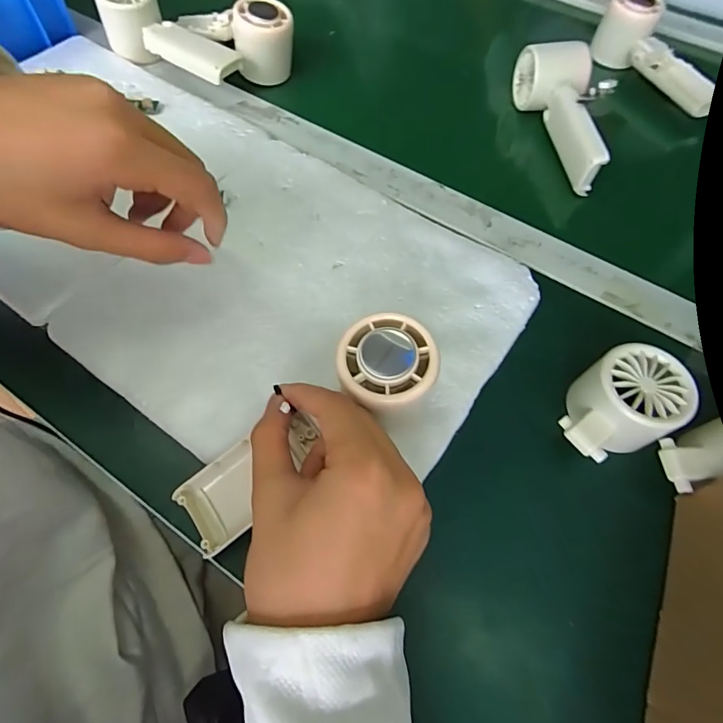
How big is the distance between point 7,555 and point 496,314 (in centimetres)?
34.2

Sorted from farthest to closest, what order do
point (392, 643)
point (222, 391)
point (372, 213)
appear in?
point (372, 213) > point (222, 391) > point (392, 643)

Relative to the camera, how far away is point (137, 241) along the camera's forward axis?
232 mm

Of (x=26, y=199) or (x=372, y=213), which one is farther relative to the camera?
(x=372, y=213)

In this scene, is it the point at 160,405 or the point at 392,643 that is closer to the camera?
the point at 392,643

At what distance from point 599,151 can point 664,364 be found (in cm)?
20.1

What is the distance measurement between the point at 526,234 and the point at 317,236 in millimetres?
173

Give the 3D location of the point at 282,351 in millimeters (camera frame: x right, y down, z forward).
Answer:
(-53, -7, 292)

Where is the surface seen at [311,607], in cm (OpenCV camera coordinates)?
(-2.0, 9.6, 17.0)

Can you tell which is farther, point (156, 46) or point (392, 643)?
point (156, 46)

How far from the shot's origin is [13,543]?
0.26 m

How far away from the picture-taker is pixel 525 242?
35.7 centimetres

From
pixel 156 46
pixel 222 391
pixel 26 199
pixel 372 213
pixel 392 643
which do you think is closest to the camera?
pixel 392 643

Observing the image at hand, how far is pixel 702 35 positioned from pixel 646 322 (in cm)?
44.0

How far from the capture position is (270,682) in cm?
16.0

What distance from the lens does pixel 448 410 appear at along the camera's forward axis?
27.9 cm

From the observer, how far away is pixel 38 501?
0.27 m

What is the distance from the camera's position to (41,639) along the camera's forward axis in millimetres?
265

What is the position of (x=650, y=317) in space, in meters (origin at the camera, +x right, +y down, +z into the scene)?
(0.216, -0.033, 0.324)

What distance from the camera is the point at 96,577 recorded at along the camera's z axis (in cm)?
29.4

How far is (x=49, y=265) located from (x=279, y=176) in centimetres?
18.9

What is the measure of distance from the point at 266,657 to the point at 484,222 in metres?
0.34

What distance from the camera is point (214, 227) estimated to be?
25.3cm
